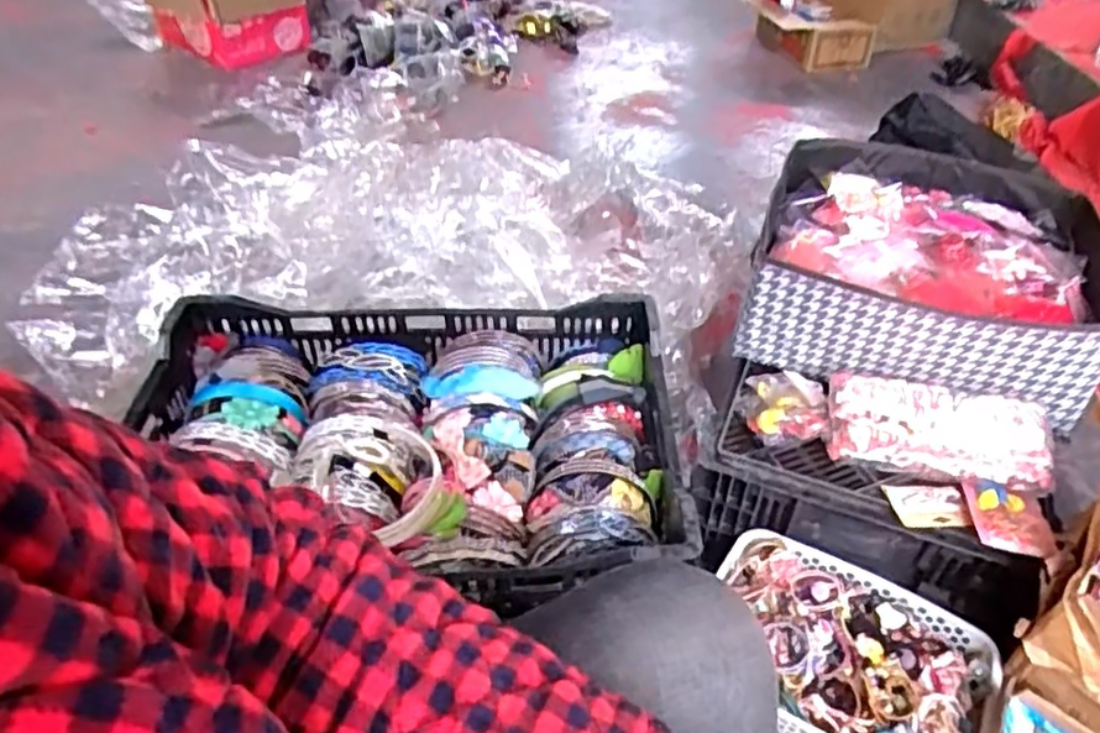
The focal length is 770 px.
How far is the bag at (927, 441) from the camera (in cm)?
84.6
